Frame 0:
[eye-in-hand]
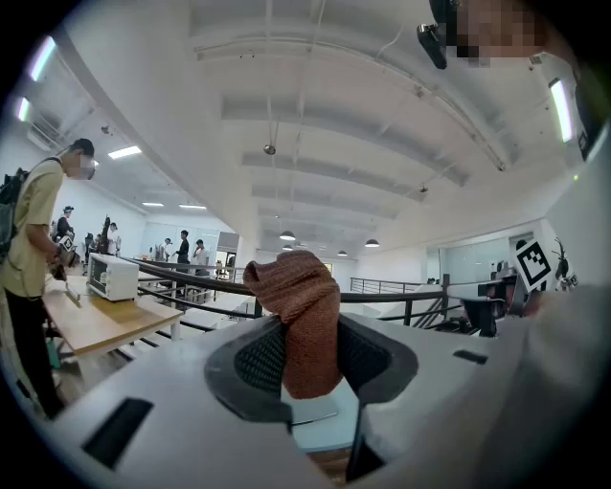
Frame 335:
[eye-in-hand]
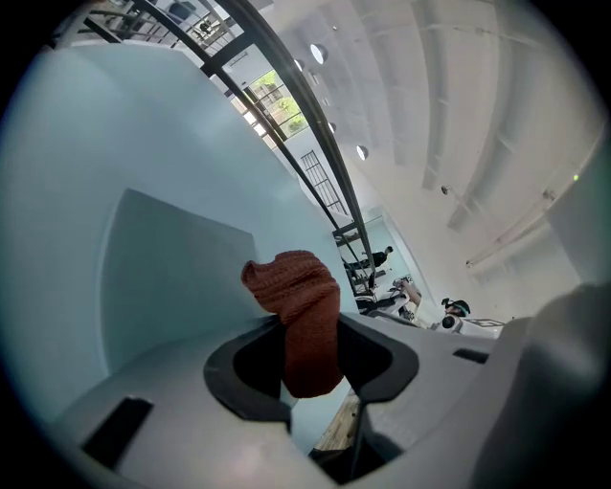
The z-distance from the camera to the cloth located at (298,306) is 0.08 m.
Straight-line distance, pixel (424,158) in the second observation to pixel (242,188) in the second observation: 4.76 m.
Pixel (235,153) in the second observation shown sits 0.26 m from the camera.
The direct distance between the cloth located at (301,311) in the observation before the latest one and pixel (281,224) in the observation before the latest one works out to 6.43 m.
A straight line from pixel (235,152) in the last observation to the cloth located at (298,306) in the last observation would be 0.32 m long.
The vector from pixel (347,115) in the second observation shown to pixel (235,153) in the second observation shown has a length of 6.43 m.
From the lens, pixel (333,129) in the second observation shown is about 5.46 m away.
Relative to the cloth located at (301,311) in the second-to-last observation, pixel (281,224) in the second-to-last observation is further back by 6.28 m.
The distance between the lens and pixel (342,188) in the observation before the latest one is 4.07 m.
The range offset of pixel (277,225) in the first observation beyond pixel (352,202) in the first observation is 1.76 m.
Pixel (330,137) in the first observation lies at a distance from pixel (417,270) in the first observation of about 4.68 m.
